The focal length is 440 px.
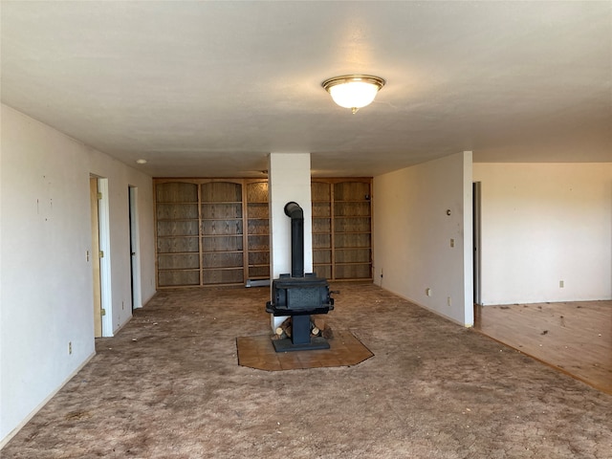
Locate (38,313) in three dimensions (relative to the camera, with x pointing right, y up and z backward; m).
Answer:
(-1.98, -0.62, -3.26)

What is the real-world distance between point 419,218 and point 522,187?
172 centimetres

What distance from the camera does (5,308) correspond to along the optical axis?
2.78m

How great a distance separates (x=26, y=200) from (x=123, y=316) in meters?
3.11

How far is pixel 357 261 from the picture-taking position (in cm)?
942

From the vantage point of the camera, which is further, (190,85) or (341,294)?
(341,294)

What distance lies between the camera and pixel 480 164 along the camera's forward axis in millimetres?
6789

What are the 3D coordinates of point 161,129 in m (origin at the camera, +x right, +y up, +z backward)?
(-1.25, 0.86, -3.81)

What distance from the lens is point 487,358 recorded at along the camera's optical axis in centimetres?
428

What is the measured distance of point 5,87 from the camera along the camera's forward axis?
2.51 m

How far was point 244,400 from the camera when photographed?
341 centimetres

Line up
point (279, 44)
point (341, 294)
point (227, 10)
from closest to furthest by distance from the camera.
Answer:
point (227, 10) < point (279, 44) < point (341, 294)

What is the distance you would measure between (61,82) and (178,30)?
1075 mm

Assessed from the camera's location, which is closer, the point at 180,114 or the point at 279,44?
the point at 279,44

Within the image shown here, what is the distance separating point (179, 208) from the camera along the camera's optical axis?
8953 mm

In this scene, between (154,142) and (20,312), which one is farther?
(154,142)

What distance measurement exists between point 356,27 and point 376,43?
197 millimetres

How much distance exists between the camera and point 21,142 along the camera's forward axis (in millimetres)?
3070

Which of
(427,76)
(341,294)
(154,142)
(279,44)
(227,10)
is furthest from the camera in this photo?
(341,294)

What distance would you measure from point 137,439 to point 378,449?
1524 mm

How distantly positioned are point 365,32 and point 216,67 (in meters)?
0.81

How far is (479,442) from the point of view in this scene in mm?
2715

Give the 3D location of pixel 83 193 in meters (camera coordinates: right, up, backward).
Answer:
(-2.19, 0.35, -4.35)
